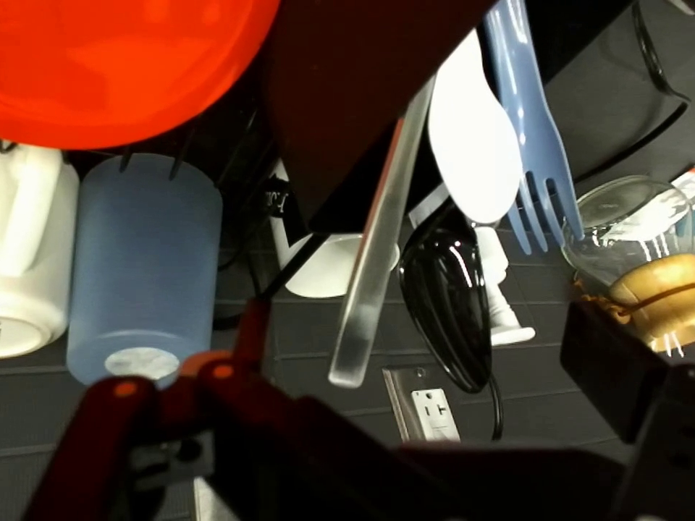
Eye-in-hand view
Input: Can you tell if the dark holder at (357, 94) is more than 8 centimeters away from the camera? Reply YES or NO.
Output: YES
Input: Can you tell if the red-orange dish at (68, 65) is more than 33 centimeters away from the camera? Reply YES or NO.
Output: NO
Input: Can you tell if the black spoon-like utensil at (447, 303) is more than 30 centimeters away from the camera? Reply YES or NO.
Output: NO
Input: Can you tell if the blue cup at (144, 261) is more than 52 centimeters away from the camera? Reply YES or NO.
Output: NO
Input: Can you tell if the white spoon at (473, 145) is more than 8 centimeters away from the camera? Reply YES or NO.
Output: YES
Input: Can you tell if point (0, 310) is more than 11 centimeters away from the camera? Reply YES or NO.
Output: YES
